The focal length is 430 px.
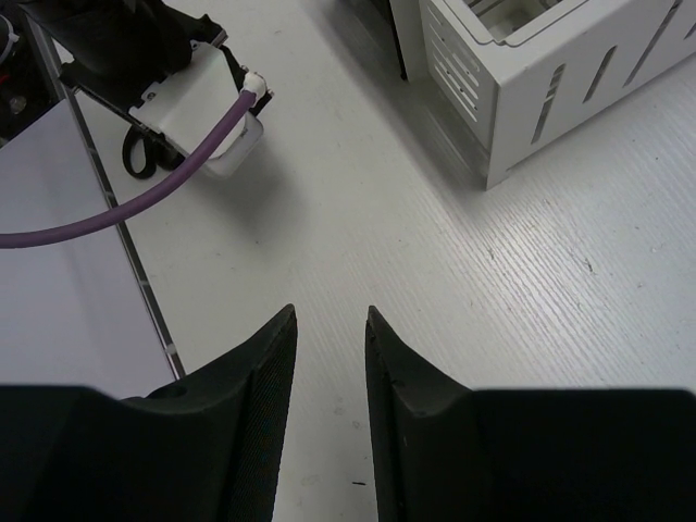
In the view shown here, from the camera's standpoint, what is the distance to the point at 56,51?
43.7 cm

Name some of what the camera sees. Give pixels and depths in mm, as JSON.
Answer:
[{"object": "white slatted box", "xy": [544, 65], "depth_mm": 181}]

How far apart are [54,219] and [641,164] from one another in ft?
1.59

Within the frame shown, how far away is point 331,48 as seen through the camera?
35.3 centimetres

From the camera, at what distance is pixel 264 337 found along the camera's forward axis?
0.11 metres

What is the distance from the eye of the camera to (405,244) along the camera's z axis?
30.9 cm

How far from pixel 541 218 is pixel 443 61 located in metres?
0.12

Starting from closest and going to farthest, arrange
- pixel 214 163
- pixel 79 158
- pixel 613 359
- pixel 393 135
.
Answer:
1. pixel 214 163
2. pixel 613 359
3. pixel 393 135
4. pixel 79 158

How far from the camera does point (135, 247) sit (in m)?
0.37

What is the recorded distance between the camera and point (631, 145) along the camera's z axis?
28.1cm

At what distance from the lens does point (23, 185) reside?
41.4 cm

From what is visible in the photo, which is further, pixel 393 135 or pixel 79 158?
pixel 79 158

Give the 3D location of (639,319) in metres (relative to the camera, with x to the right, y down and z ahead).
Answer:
(0.182, 0.032, 0.263)

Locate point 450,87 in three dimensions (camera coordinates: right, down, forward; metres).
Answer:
(0.066, -0.115, 0.272)

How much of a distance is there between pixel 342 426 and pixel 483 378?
10.3cm

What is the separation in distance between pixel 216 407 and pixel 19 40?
547 millimetres

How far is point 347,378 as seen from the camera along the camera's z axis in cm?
30.4

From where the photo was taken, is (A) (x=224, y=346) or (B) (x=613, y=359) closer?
(B) (x=613, y=359)
